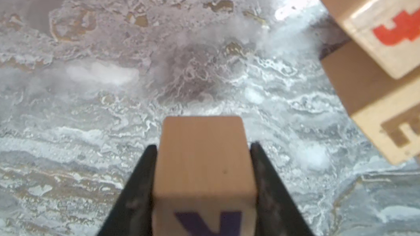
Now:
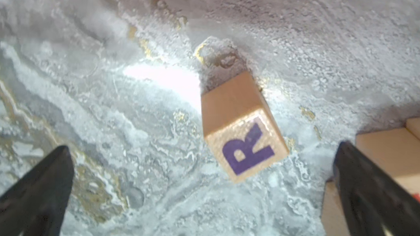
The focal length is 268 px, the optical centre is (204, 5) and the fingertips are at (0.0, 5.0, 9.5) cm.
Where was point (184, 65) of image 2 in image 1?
[60, 55]
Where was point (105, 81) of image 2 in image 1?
[26, 111]
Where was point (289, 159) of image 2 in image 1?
[251, 65]
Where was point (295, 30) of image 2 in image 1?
out of view
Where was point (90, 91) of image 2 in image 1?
[26, 125]
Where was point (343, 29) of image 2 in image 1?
out of view
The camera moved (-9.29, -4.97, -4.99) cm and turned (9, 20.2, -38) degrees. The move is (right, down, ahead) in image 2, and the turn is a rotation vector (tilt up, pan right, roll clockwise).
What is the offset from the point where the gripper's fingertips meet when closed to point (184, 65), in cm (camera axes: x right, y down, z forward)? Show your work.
Match in image 1: (60, 55)
Lens distortion: small
Without the rotation = (60, 55) rotated by (-9, -20.2, 38) degrees = (-112, -53)
Disparity in x = -112 - 184 = -296 px
Pixels from centre = -112 - 204 = -316 px
Depth = (focal length · move right - pixels from centre · move ahead) / disparity = (268 · (-9.29) - (-316) · (-4.99)) / (-296) = (-2489.72 - 1576.84) / (-296) = -4066.56 / (-296) = 13.7 cm
Right of the camera ≈ -1.0 cm
Down from the camera ≈ 2.9 cm
From the fingertips = (right, down, depth) - fingertips = (-1.0, 2.9, 13.7) - (0.0, 5.0, 9.5) = (-1.0, -2.1, 4.2) cm
Would the fingertips close on that exact spot? no
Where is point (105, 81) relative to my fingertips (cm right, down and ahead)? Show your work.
Match in image 1: (26, 111)
Lens distortion: small
Without the rotation = (26, 111) rotated by (-9, -20.2, 38) degrees = (-242, -27)
Disparity in x = -242 - 105 = -347 px
Pixels from centre = -242 - 204 = -446 px
Depth = (focal length · move right - pixels from centre · move ahead) / disparity = (268 · (-9.29) - (-446) · (-4.99)) / (-347) = (-2489.72 - 2225.54) / (-347) = -4715.26 / (-347) = 13.6 cm
Right of the camera ≈ -5.0 cm
Down from the camera ≈ 3.6 cm
From the fingertips = (right, down, depth) - fingertips = (-5.0, 3.6, 13.6) - (0.0, 5.0, 9.5) = (-5.0, -1.4, 4.1) cm
Would the fingertips close on that exact spot? no
